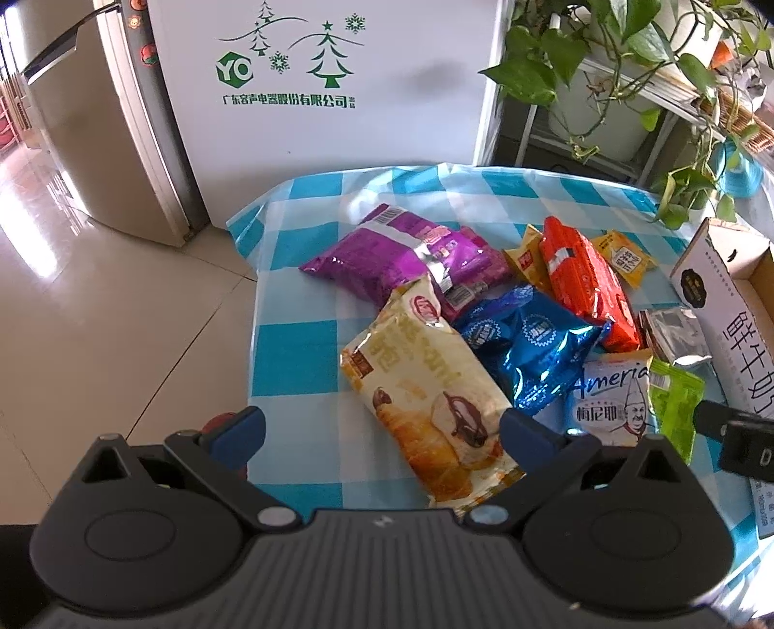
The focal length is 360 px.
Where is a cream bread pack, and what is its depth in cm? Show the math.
Position in the image: (426, 397)
Opposite edges: (387, 429), (483, 367)
Span in pixels = sqrt((483 - 387)**2 + (429 - 367)**2) = 114 px
True span ~ 5.6 cm
Depth = focal length * true span / span in pixels = 360 * 5.6 / 114 = 17.7 cm
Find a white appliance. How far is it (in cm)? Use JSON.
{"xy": [329, 82], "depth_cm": 36.6}
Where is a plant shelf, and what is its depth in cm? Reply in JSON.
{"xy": [629, 73], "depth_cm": 24.8}
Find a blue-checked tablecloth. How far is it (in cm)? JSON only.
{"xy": [295, 358], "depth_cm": 23.4}
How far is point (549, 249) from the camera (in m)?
0.238
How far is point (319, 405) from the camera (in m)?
0.214
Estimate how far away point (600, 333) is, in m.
0.191
